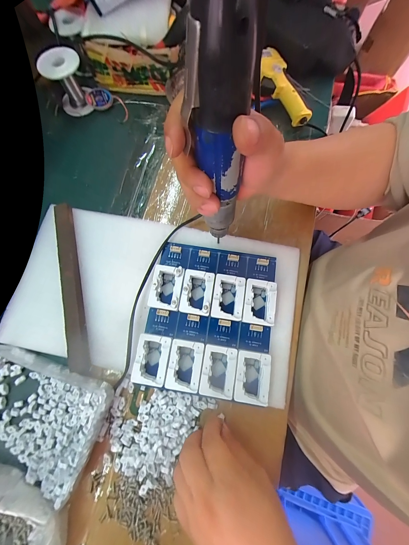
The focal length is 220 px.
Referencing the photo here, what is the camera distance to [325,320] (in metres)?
0.281

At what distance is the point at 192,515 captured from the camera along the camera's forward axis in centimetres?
19.4

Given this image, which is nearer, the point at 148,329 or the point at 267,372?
the point at 267,372

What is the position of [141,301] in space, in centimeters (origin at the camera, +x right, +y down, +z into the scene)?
(-8.6, 4.0, 29.9)

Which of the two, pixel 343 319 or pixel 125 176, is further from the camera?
pixel 125 176

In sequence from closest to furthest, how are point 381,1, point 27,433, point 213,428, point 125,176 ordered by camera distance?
point 213,428
point 27,433
point 125,176
point 381,1

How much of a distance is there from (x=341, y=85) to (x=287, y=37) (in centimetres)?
13.5

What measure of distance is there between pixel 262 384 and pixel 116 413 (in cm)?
18.3

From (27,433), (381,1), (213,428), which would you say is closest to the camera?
(213,428)

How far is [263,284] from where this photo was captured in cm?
28.9

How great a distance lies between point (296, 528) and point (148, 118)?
0.960 meters

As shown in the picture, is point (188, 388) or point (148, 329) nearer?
point (188, 388)

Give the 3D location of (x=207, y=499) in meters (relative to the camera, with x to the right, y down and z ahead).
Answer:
(0.002, 0.197, 0.190)

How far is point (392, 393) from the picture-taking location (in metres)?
0.200

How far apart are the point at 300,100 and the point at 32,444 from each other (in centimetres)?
61.8

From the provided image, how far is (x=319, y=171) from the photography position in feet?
0.865

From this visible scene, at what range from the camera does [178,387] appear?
257 mm

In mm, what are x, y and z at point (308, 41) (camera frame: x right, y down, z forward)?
(172, -384, 365)

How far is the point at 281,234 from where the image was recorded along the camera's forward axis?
1.104 feet

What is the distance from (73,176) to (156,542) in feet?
1.672

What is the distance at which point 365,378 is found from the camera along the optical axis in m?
0.221

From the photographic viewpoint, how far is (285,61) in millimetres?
383
